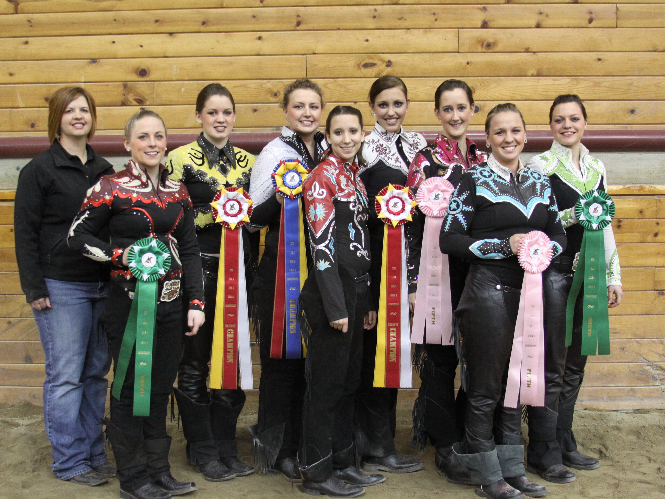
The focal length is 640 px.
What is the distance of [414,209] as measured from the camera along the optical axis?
287cm

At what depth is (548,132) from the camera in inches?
150

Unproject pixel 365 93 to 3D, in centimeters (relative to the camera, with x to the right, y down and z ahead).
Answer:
(20, -94, 384)

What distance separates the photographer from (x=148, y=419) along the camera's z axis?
2678 mm

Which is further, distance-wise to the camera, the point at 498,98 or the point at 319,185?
the point at 498,98

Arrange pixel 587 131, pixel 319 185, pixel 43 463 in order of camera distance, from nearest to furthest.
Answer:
pixel 319 185 < pixel 43 463 < pixel 587 131

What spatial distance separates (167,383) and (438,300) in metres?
1.25

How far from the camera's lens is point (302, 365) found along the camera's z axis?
9.73ft

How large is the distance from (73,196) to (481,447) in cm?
209

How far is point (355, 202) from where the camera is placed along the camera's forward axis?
269cm

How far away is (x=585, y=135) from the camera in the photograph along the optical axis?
373 centimetres

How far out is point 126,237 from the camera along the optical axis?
258 centimetres

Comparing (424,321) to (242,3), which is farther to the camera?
(242,3)

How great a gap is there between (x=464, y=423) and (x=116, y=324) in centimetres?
157

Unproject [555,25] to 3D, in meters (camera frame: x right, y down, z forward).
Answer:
(1.35, -1.36, 3.85)

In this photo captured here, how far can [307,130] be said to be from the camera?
9.57ft

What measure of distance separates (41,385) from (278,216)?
1.99 metres

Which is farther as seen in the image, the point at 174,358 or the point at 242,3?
the point at 242,3

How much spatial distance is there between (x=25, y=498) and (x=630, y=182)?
3632mm

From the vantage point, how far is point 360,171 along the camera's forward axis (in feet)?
9.83

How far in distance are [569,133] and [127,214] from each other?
204 cm

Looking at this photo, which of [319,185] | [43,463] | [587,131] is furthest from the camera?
[587,131]

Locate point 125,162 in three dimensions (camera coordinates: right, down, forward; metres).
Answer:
(-1.25, -0.53, 3.84)
